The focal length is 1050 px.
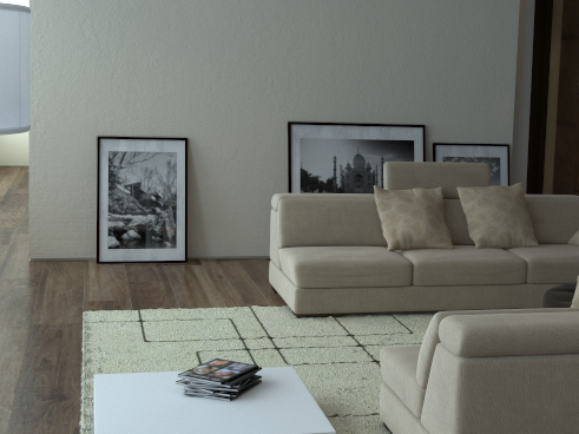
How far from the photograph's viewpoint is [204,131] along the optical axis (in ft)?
27.9

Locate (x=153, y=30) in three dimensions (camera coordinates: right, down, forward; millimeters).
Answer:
(-1062, -1474, 8320)

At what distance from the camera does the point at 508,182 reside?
8.97 meters

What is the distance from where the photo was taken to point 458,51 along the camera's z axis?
28.9 ft

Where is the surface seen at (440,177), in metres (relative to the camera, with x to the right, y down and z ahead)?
(1.07, -0.28, 7.36)

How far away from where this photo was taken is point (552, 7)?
11951 mm

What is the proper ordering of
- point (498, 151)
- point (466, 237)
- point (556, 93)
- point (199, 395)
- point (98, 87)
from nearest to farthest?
point (199, 395) → point (466, 237) → point (98, 87) → point (498, 151) → point (556, 93)

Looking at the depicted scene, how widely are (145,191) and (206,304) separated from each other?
1.71m

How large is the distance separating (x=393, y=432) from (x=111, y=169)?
14.9ft

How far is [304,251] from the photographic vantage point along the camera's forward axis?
6832mm

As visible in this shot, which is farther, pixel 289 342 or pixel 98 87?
pixel 98 87

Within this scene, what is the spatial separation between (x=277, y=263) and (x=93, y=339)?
1.57 meters

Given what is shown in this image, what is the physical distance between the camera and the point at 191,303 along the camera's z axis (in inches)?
277

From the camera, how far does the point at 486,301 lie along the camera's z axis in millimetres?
6797

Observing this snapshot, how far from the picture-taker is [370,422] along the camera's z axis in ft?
15.3

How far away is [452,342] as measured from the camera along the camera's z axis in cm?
370

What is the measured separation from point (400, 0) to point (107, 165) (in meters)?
2.75

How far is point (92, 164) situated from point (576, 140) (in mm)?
5846

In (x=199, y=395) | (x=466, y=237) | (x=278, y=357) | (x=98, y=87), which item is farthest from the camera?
(x=98, y=87)

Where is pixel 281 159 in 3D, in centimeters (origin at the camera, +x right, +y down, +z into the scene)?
(-6, -47, 866)

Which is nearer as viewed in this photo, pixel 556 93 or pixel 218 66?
pixel 218 66

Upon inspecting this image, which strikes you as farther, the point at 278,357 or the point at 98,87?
the point at 98,87

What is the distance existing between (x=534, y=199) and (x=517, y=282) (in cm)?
93
